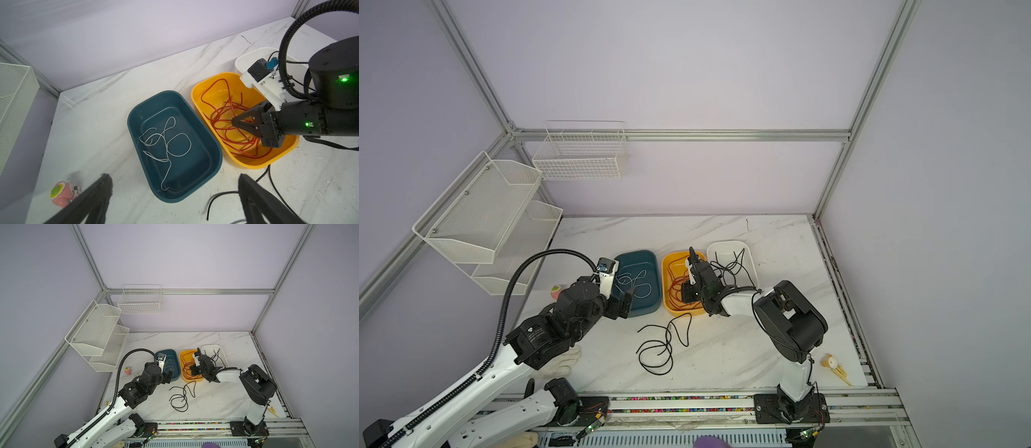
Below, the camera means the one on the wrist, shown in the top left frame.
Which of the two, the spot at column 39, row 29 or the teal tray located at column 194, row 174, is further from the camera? I'd go with the spot at column 39, row 29.
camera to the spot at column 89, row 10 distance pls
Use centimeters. Close to 40.1 cm.
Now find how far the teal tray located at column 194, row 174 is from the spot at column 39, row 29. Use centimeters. That's roughly 62.1 cm.
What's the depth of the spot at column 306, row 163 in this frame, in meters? I'd estimate 0.289 m.
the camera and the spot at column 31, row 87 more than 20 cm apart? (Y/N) Y
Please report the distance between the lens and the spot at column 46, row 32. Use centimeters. 41.0 cm or so.
